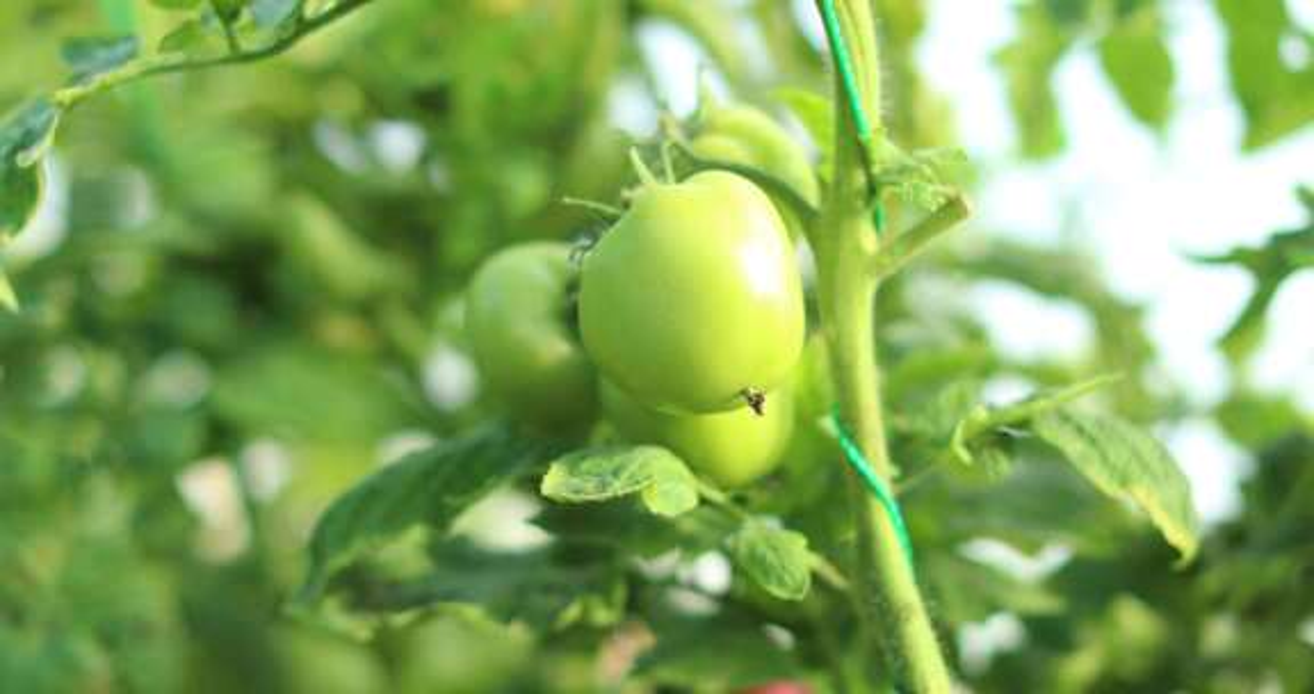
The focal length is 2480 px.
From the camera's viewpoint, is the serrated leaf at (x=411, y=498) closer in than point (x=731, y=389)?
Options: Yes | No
No
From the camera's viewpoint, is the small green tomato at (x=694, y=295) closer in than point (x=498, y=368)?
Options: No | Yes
Yes
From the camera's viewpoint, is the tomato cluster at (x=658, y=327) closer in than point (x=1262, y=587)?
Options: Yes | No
Yes
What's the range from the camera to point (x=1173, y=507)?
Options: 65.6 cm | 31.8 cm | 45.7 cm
65.6 cm
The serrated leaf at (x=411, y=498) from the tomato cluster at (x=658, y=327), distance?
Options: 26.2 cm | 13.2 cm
13.2 cm
